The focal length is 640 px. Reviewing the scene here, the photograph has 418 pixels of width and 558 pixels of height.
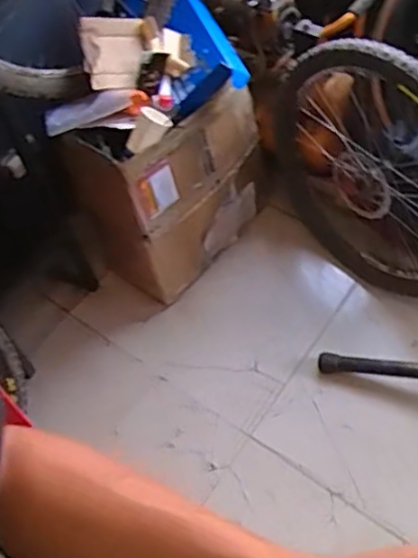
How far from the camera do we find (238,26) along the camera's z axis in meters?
1.565

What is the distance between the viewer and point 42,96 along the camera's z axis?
1.385 m

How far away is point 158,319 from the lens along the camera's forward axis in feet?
5.531

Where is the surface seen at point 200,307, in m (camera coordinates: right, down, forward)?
(-0.017, 0.068, 1.676)

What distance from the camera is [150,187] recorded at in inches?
54.06

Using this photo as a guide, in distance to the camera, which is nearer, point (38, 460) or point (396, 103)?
point (38, 460)

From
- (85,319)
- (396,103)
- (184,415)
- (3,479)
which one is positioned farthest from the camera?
(85,319)

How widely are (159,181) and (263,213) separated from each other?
1.505 ft

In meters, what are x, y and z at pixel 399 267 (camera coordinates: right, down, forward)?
(0.490, -0.031, 1.619)

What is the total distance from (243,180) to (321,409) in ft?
1.923

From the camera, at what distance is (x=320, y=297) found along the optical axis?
170.2 centimetres

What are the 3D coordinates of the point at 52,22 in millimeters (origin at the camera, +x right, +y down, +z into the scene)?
(-327, -539, 1333)

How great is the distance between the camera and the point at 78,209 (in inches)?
68.90

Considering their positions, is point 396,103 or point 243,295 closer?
point 396,103

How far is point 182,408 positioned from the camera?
1.542 metres

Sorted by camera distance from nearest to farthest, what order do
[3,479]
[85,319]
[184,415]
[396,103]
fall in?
[3,479] → [396,103] → [184,415] → [85,319]

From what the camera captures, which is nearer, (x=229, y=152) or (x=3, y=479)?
(x=3, y=479)

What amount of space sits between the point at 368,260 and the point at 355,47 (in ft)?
1.977

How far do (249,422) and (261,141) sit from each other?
0.699m

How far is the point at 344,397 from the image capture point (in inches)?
59.36

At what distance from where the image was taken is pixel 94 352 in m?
1.644

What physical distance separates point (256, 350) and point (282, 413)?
0.543 ft

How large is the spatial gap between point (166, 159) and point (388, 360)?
69.6 cm
